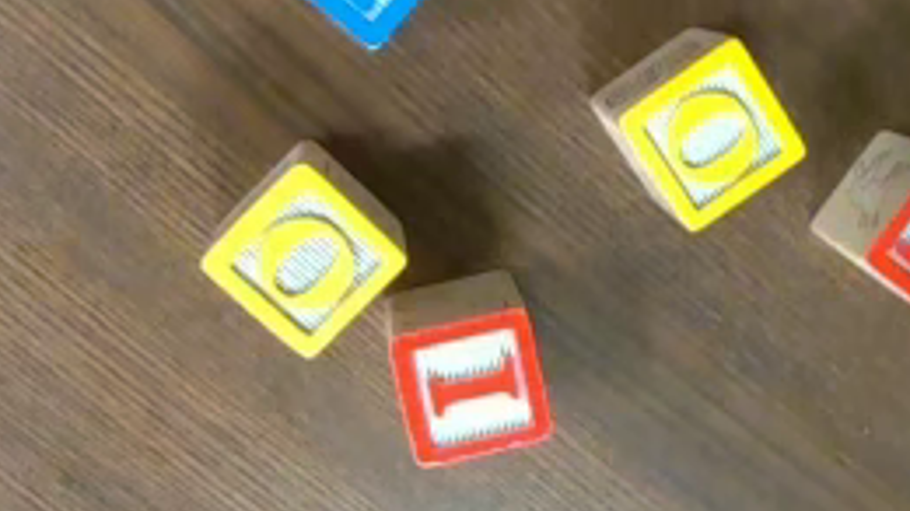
the way the block at pixel x=691, y=113 has to move sideways to be horizontally centred in the shot: left.
The red-lettered cube at pixel x=467, y=351 reaches the block at pixel x=691, y=113 after moving, by the camera's directions, 4.6 centimetres to the right, 4.9 centimetres up and 0.2 centimetres back.
